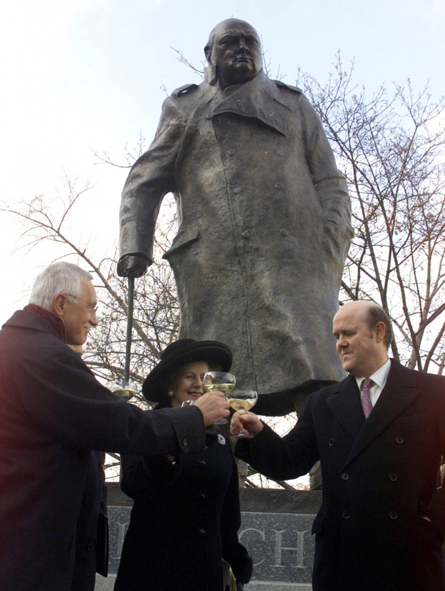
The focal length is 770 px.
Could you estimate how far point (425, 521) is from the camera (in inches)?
106

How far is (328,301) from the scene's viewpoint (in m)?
4.79

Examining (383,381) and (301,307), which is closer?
(383,381)

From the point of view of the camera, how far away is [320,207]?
16.7 feet

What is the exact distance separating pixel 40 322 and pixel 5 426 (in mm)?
396

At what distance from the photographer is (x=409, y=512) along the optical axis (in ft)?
8.84

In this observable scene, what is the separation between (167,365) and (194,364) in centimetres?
13

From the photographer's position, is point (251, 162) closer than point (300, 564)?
No

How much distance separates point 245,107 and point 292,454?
272 cm

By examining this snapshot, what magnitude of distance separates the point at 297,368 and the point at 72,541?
2.24 m

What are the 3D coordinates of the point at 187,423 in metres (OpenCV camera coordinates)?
(-0.12, 0.44, 2.59)

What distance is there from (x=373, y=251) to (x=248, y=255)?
32.0 ft

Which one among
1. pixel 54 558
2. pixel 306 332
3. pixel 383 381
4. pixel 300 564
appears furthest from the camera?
pixel 306 332

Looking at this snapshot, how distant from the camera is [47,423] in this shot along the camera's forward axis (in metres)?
2.38

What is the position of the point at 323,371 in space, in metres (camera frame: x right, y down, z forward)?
(0.57, 0.43, 4.36)

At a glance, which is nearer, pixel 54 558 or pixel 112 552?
pixel 54 558

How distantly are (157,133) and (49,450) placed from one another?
11.1 feet

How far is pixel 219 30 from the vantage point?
514 cm

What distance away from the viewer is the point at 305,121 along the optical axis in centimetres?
529

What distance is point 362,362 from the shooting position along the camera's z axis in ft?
10.3

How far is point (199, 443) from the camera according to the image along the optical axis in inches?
102

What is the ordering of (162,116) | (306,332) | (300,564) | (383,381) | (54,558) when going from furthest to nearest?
(162,116)
(306,332)
(300,564)
(383,381)
(54,558)

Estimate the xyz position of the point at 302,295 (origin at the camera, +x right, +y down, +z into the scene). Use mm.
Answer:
(485, 2, 4664)
